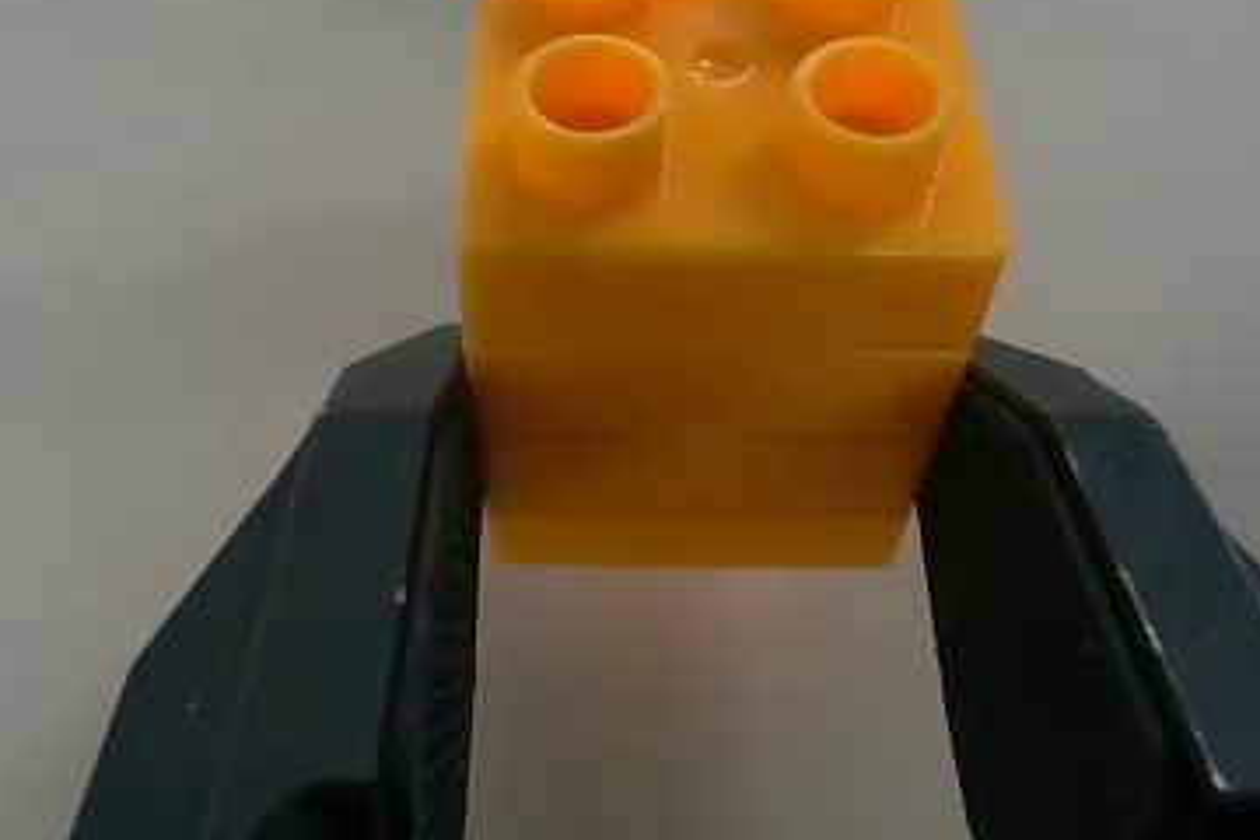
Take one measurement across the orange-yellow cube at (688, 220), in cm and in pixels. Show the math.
Physical size ≈ 3.2 cm
Edges: (460, 217), (1002, 225)
Size in the image = sqrt((1002 - 460)^2 + (225 - 217)^2) = 542 px
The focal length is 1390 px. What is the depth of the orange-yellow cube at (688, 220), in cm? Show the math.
Distance from the camera = focal length * physical size / size in the image = 1390 * 3.2 / 542 = 8.2 cm
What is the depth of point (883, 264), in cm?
8.0
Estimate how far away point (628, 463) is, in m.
0.095
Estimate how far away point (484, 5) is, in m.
0.092
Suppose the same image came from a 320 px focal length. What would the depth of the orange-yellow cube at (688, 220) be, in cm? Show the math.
Distance from the camera = focal length * physical size / size in the image = 320 * 3.2 / 542 = 1.9 cm
